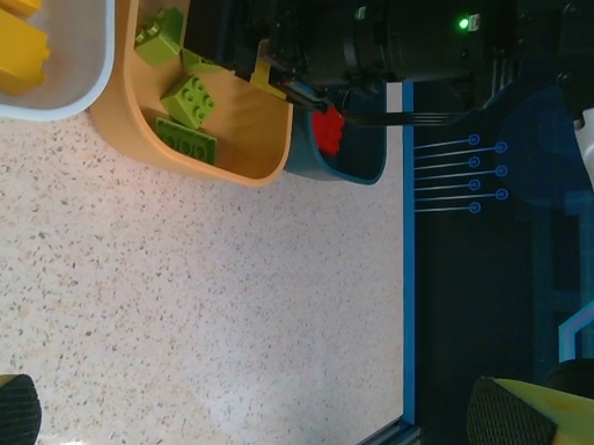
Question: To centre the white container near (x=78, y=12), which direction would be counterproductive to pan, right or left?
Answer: right

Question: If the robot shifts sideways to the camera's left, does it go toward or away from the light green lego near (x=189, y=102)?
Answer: toward

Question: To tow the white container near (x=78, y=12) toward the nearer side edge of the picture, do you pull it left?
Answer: yes

